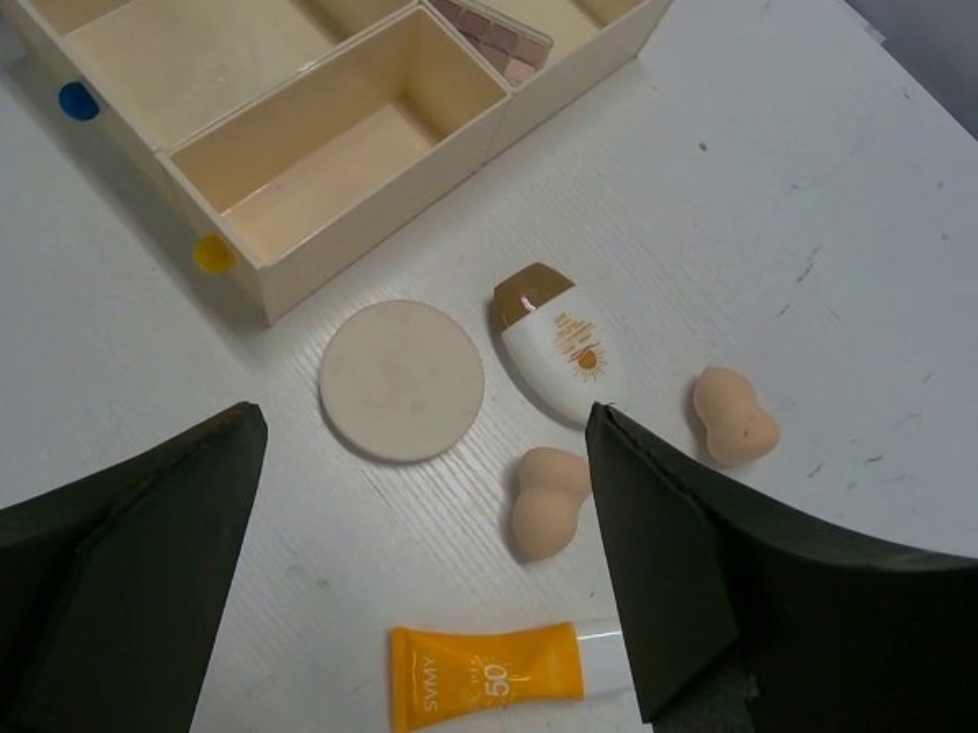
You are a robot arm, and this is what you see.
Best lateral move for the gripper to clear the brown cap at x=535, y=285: left.
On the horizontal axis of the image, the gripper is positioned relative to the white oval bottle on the left.
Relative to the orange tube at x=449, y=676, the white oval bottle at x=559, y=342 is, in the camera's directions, 6.0 centimeters right, 15.3 centimeters up and 6.0 centimeters forward.
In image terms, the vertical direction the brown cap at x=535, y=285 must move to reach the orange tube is down.
